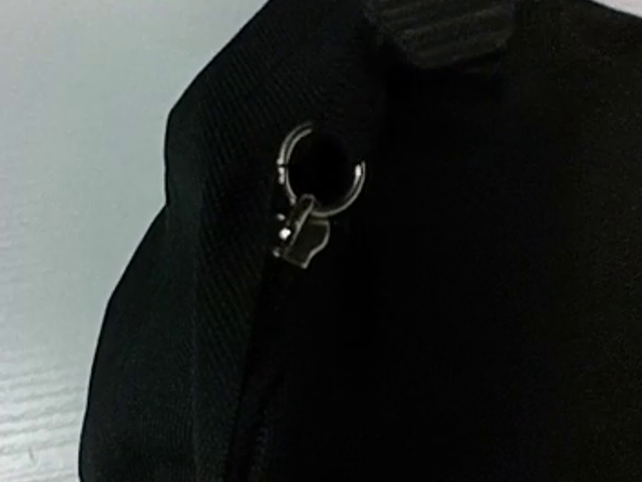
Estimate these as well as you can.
How far would I have to move to get from the spot at <429, 289> to the spot at <418, 377> in a straight line in inches?
Answer:
0.8 inches
How far from the camera would you say the spot at <418, 377> is in inches?
Answer:
5.7 inches
What distance separates the spot at <429, 289> from the camera in inches?
Answer:
6.0 inches
Along the viewing direction, how far away is the spot at <582, 94> in inches?
Answer:
6.7 inches
Compute the depth of the spot at <591, 251> in camera coordinates. In inches, please.
Answer:
6.2 inches
Does the spot at <152, 61> or the spot at <72, 404> sit farther from the camera?
Answer:
the spot at <152, 61>
